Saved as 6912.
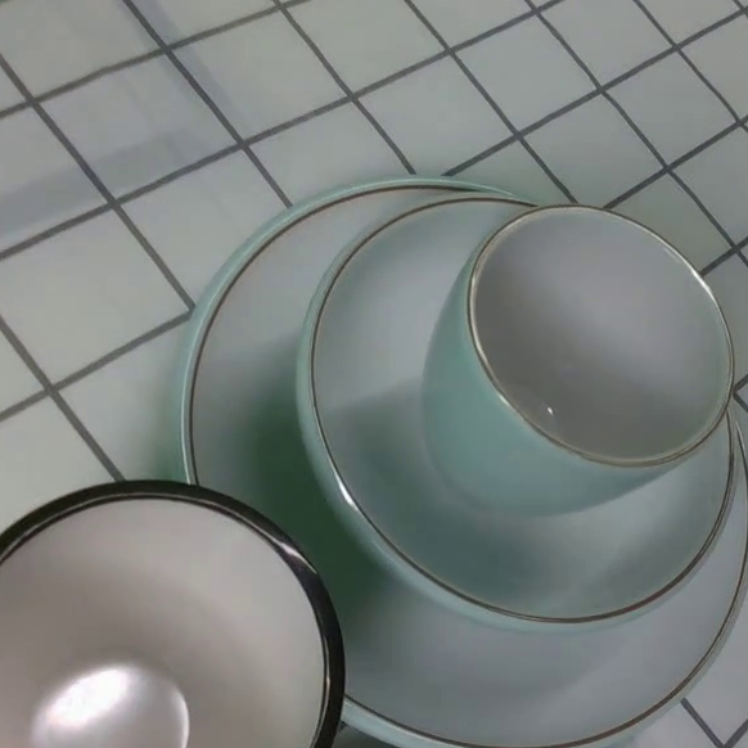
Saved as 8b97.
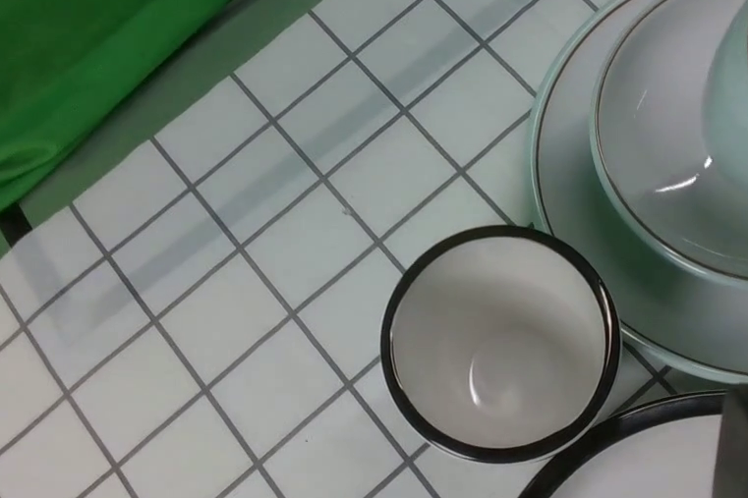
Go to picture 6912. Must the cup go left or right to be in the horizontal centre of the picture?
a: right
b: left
b
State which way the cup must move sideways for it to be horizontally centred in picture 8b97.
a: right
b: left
b
